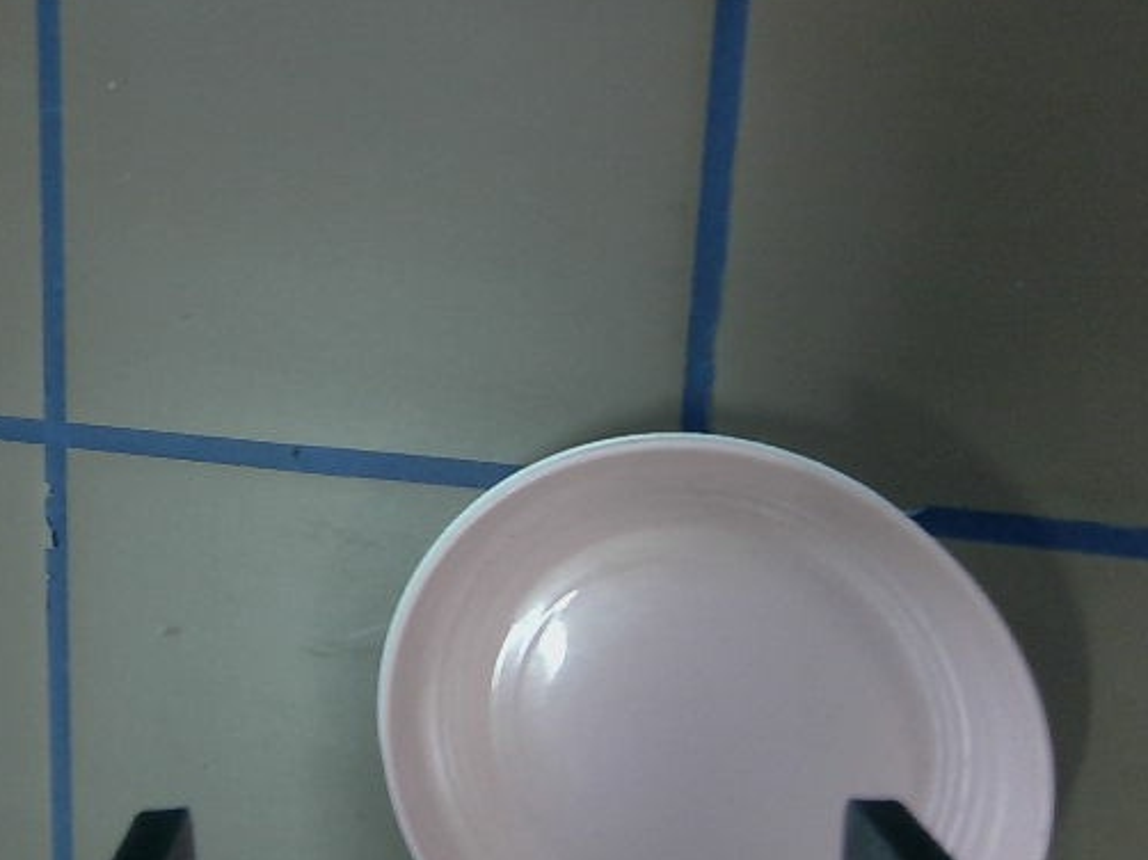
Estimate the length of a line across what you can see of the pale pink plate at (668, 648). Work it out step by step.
True span: about 20.3 cm
Opposite edges: (380, 713), (1041, 713)
Apparent span = 1041 - 380 = 661 px
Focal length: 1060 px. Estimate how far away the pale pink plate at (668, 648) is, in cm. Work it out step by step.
Depth = focal length * true span / apparent span = 1060 * 20.3 / 661 = 32.6 cm
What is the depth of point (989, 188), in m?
0.315
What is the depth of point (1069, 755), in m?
0.331
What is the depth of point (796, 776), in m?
0.350
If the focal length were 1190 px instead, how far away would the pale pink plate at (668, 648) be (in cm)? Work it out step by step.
Depth = focal length * true span / apparent span = 1190 * 20.3 / 661 = 36.5 cm
